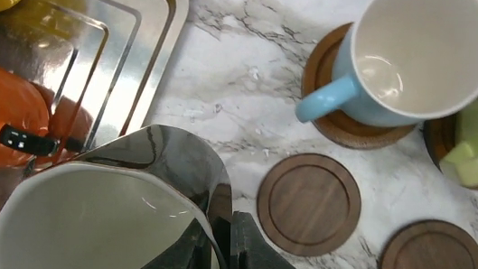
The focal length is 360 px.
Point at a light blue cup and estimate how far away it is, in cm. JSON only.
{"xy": [417, 59], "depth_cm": 26.2}
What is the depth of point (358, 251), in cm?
31.2
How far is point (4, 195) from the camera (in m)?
0.33
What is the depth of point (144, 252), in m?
0.17
